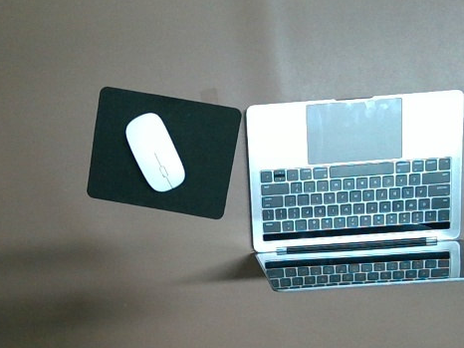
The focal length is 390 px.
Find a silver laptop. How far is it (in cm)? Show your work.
Location: (356, 178)
Endpoints: (250, 198), (460, 183)
Size in pixels = √((460 - 250)² + (198 - 183)²) = 211 px
Physical size ≈ 30.2 cm
Distance = focal length · physical size / size in pixels = 390 · 30.2 / 211 = 55.8 cm
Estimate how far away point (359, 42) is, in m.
0.531
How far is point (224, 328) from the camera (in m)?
0.597
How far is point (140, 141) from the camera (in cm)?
53.8
